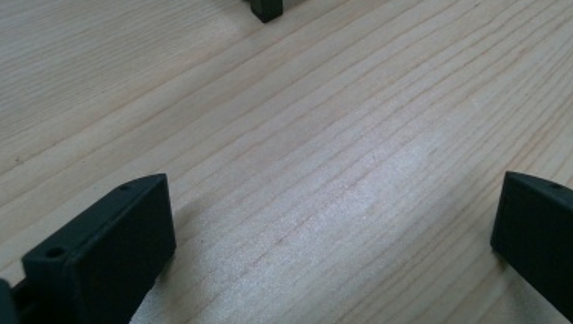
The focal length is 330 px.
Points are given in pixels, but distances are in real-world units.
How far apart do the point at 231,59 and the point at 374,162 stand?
0.03 meters

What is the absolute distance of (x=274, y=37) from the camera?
6.5 centimetres

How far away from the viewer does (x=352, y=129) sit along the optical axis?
5.6 centimetres

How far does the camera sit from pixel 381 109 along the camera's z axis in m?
0.06

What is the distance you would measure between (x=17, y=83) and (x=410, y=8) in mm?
77

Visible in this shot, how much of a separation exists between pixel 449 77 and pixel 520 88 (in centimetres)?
1.3

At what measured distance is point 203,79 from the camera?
2.41 inches

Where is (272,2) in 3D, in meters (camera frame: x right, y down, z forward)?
(-0.003, -0.030, 0.064)

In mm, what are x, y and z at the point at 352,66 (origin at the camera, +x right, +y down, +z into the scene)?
(12, -18, 62)

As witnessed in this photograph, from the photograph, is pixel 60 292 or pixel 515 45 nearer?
pixel 60 292

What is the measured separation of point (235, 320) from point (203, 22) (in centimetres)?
5.5

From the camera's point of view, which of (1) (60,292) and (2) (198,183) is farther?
(2) (198,183)

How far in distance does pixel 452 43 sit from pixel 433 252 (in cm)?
4.1

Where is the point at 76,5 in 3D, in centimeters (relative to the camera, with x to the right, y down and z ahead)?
(-4.4, -3.3, 7.1)

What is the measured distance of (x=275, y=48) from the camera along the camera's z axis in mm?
64

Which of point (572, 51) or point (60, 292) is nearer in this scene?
point (60, 292)

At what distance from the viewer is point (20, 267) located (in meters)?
0.05

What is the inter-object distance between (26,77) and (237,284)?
0.180 feet

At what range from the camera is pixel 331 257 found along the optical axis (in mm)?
47

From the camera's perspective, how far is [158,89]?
6.0cm

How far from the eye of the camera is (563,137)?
0.178 ft
